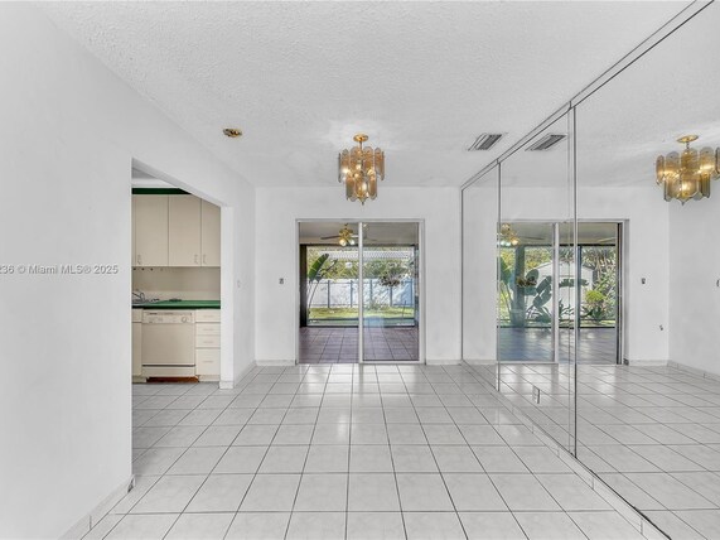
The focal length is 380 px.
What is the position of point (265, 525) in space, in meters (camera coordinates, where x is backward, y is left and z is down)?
(-2.18, 0.54, 1.47)

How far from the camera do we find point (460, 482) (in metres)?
2.60

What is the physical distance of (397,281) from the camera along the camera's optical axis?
6.10m

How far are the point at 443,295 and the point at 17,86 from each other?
5189 millimetres

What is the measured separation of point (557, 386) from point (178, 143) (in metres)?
3.90

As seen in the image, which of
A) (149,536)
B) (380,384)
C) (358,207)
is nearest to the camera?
(149,536)

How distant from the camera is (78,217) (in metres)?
2.10

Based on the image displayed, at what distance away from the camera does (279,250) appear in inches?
232

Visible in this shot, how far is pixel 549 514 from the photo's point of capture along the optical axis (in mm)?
2268

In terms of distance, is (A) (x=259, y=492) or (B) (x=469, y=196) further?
(B) (x=469, y=196)

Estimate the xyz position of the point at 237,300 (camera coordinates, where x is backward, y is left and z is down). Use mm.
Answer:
(-5005, 1616, 407)

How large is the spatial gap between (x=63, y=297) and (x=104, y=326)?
0.38 meters

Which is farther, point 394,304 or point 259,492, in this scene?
point 394,304

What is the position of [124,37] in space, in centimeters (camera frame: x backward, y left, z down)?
(-207, 129, -127)

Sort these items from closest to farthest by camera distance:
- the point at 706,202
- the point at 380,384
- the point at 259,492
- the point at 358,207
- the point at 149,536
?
the point at 706,202
the point at 149,536
the point at 259,492
the point at 380,384
the point at 358,207

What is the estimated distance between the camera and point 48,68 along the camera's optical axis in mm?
1900

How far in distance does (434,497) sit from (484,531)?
0.38m

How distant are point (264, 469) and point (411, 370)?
319 centimetres

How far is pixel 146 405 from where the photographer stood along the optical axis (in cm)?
416

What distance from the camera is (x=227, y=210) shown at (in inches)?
189

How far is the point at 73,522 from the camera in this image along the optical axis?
2.03 m

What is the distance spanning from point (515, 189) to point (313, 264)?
569 centimetres

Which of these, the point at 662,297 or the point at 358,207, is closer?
the point at 662,297
